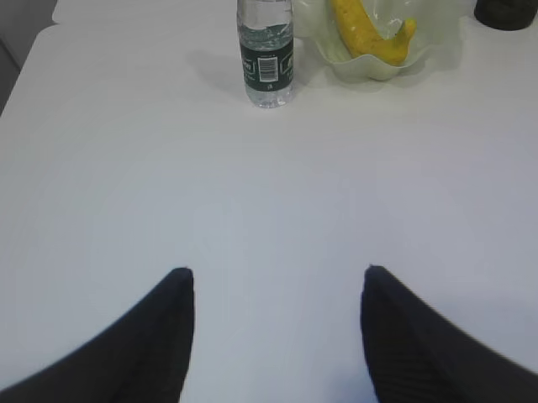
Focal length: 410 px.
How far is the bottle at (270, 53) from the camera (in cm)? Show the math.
Real size ≈ 5.5 cm
Opposite edges: (241, 53), (292, 53)
Size in pixels = 292 − 241 = 51 px
Distance = focal length × real size / size in pixels = 410 × 5.5 / 51 = 44.2 cm
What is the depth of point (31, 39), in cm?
124.4
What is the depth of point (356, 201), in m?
0.396
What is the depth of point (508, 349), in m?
0.305
